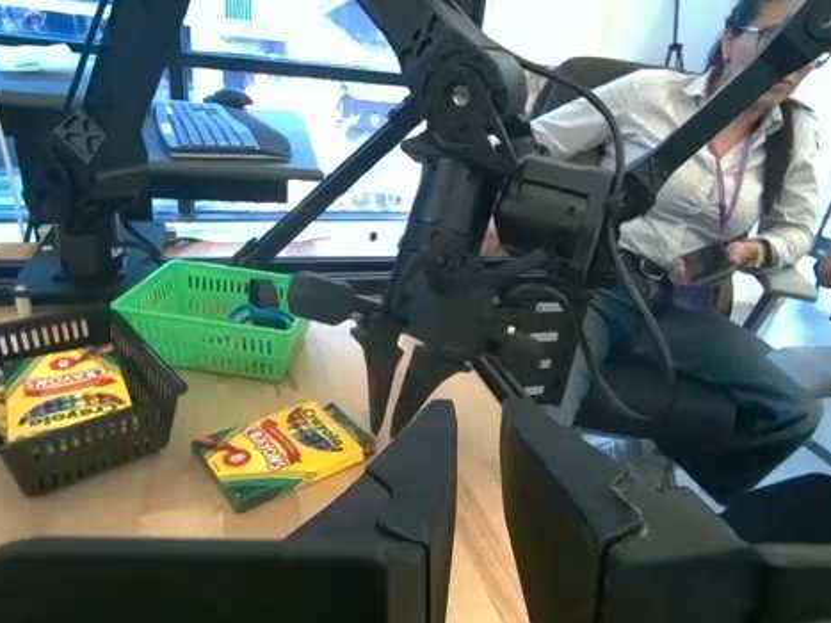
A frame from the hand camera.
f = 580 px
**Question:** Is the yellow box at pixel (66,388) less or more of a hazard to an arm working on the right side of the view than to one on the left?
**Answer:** less

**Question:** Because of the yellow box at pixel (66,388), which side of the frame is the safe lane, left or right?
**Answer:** right

